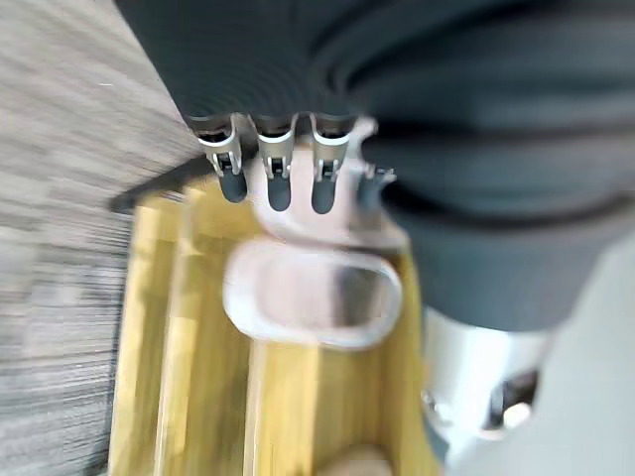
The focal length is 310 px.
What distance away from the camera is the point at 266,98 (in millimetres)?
71

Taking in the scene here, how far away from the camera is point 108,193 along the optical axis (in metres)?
0.555

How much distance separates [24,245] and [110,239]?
11.6 cm

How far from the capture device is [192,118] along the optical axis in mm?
87

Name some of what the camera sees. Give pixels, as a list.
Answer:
- pale slipper (313,292)

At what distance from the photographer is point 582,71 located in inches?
1.76

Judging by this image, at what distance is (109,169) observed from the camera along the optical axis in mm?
555

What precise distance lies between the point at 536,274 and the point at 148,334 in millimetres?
574

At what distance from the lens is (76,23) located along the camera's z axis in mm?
512

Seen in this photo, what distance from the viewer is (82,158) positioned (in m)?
0.527

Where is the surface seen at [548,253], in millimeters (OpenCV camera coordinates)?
(50, -1, 70)

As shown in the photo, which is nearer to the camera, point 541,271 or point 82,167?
point 541,271

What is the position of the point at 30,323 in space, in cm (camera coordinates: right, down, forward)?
(-46.7, 10.6, 48.2)

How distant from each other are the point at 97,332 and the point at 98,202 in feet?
0.757

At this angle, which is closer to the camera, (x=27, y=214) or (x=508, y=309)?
(x=508, y=309)

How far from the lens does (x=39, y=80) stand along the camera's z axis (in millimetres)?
481

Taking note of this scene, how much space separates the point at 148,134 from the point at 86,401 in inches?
19.68

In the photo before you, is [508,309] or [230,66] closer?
[230,66]
